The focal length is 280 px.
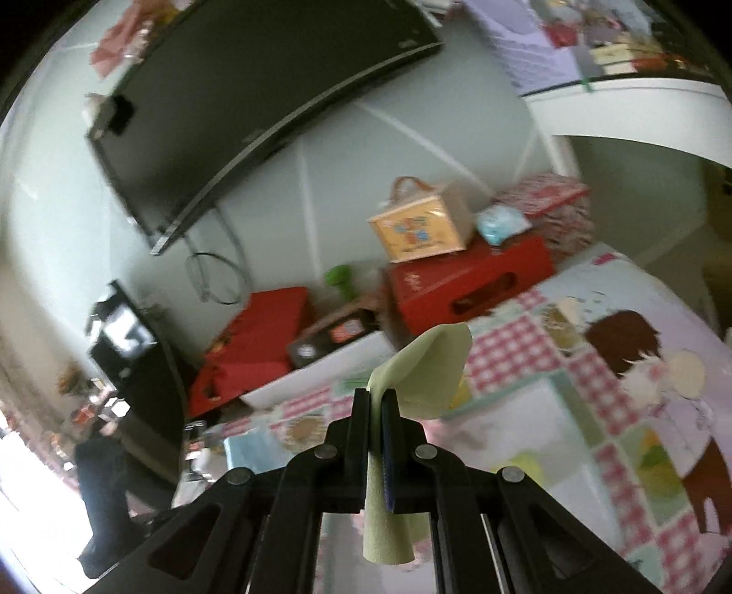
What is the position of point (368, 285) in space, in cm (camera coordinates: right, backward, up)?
(-0.6, -81.2, 10.7)

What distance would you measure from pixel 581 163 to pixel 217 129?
3.165ft

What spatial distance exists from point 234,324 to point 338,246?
361 millimetres

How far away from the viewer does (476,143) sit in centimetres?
58.3

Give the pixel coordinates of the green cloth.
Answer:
(426, 370)

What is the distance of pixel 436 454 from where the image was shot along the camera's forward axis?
0.249 feet

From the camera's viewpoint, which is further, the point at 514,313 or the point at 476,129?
the point at 476,129

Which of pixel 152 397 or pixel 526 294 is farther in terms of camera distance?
pixel 152 397

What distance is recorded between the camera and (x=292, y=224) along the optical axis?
72.3 cm

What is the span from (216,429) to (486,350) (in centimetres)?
69.2

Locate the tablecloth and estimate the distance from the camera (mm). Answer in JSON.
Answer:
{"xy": [572, 375], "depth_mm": 276}

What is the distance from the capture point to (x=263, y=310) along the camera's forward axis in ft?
2.412

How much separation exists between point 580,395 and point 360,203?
2.134 feet

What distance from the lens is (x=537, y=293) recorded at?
0.410m

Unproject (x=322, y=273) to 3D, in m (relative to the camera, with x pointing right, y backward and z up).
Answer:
(-0.139, -0.799, 0.141)

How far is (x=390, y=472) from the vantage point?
0.072 m

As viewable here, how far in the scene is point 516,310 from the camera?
0.411 meters

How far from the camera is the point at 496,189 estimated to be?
647mm

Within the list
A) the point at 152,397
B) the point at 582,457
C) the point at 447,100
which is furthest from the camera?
the point at 152,397
